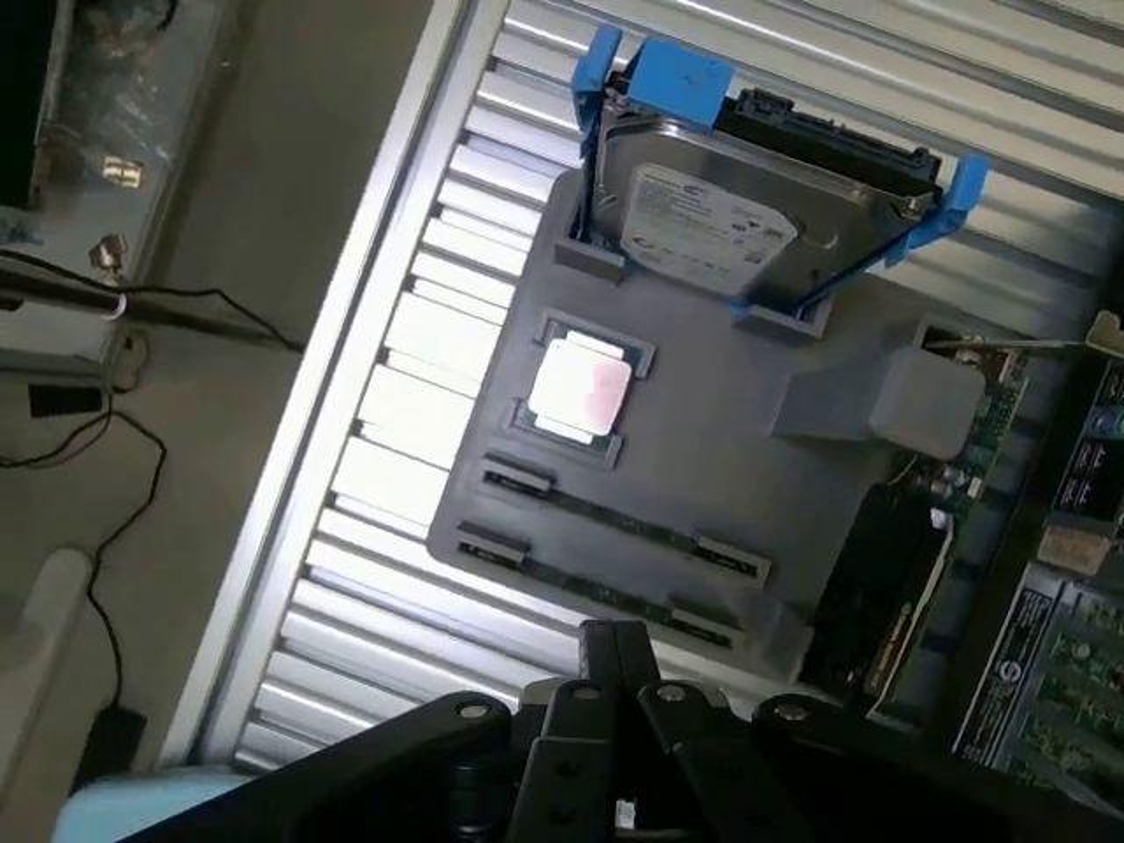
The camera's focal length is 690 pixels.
Question: Horizontally in the image, is the blue bracket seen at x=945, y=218 on the left or the right of the square silver processor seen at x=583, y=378?
[1] right
[2] left
Answer: 1

Question: Quick check: is the square silver processor less than 1.7 cm wide?
[1] Yes
[2] No
Answer: 2

Question: What depth direction, closer to the camera or farther from it, takes the square silver processor to the blue bracket?
[1] closer
[2] farther
Answer: 1

Question: In the image, is the blue bracket up or down from the square silver processor?
[1] down
[2] up
Answer: 2

